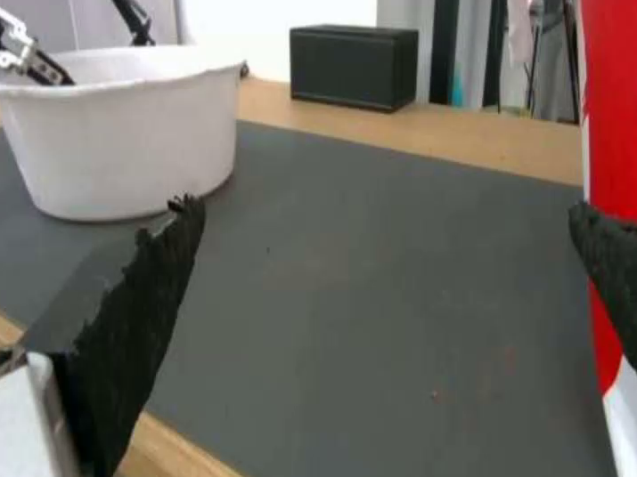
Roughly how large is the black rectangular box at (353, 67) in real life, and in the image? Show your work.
Real span: about 22.6 cm
Opposite edges: (290, 64), (416, 71)
Apparent span = sqrt((416 - 290)^2 + (71 - 64)^2) = 126 px
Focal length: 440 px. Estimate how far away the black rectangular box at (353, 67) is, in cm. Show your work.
Distance = focal length * real span / apparent span = 440 * 22.6 / 126 = 78.9 cm
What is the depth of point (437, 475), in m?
0.199
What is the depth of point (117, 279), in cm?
8.5
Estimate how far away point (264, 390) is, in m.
0.241
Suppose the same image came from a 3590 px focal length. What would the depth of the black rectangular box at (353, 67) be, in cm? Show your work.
Distance = focal length * real span / apparent span = 3590 * 22.6 / 126 = 643.9 cm
